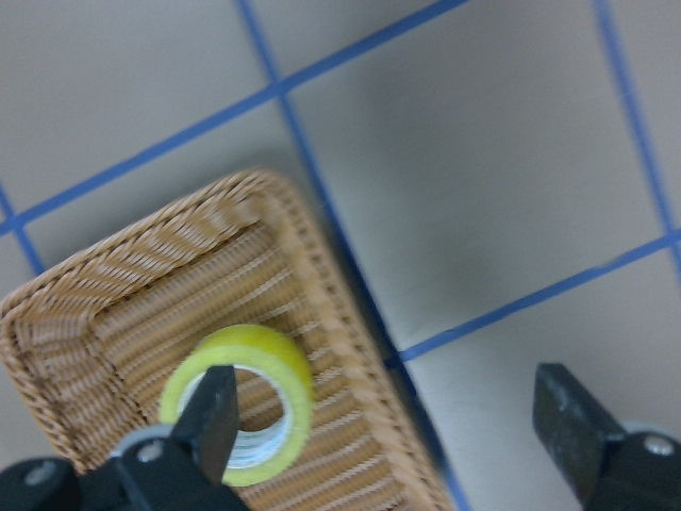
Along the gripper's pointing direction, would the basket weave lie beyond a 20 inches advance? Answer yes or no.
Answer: no
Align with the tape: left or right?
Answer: left
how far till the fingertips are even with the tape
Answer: ~7.2 inches
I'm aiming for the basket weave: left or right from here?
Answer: left
